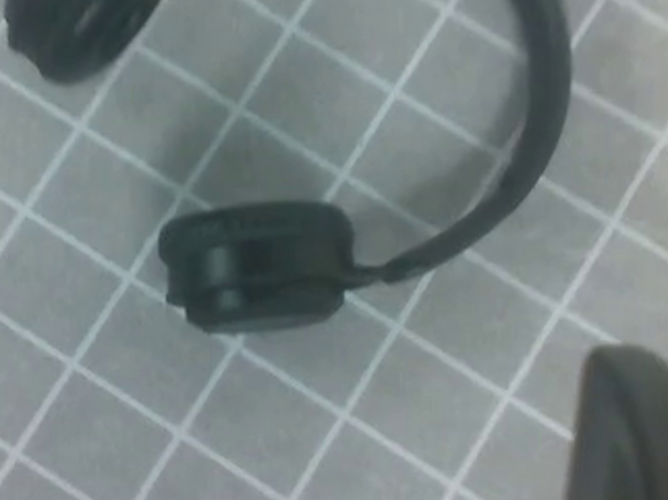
Which would the camera see as farther away: the spot at pixel (274,218) or the spot at pixel (368,50)?
Answer:
the spot at pixel (368,50)
Can you tell how far the spot at pixel (285,125) is from the camera, in m?
Answer:
0.498 m
What is the true 3D distance from the spot at pixel (274,218) to the spot at pixel (368,50), in m?
Answer:
0.122 m
How much is the distance from the spot at pixel (92,451) to the spot at pixel (285,125), in m?
Answer:
0.148 m
